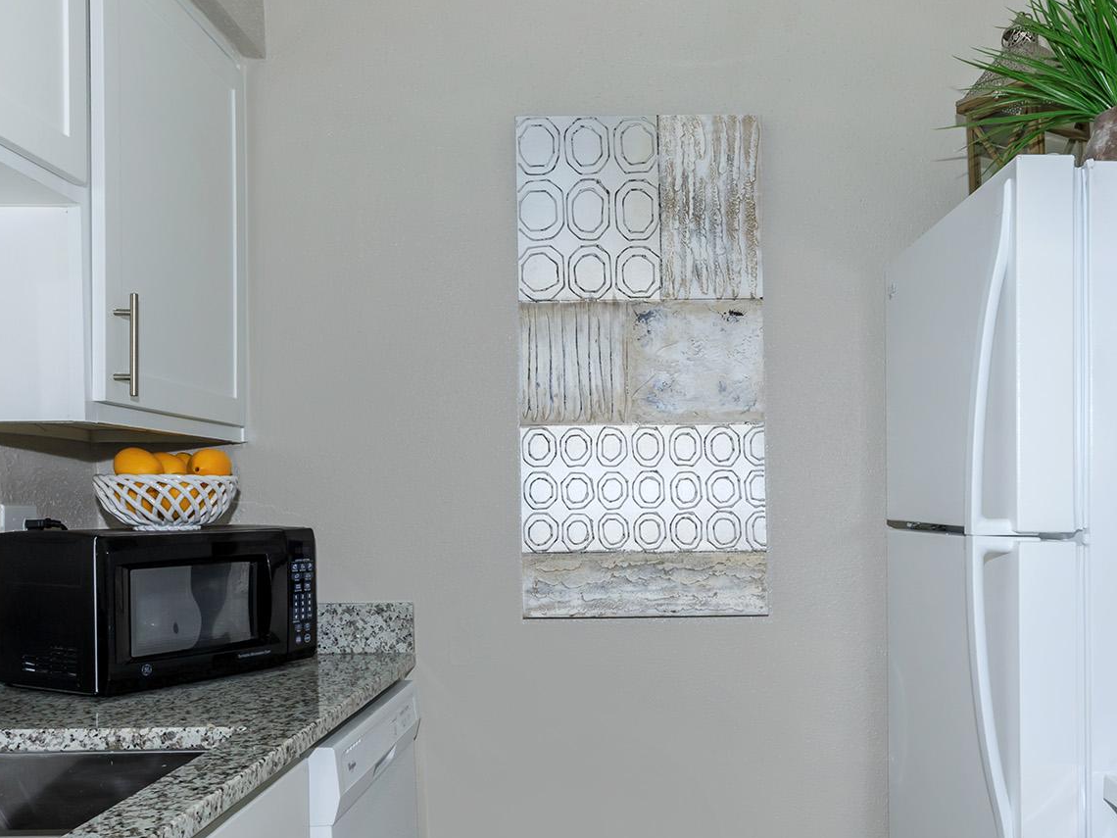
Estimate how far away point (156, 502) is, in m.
2.363
